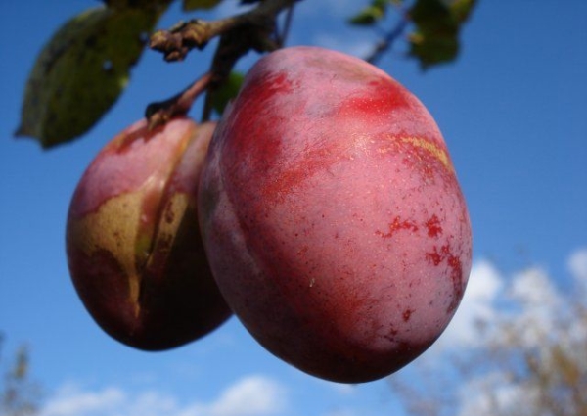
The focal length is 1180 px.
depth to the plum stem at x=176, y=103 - 226 millimetres
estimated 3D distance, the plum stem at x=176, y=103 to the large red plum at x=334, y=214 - 62 millimetres
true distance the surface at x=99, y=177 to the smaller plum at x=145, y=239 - 15 millimetres
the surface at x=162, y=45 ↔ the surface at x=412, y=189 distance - 54 millimetres
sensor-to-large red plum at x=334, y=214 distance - 175 millimetres
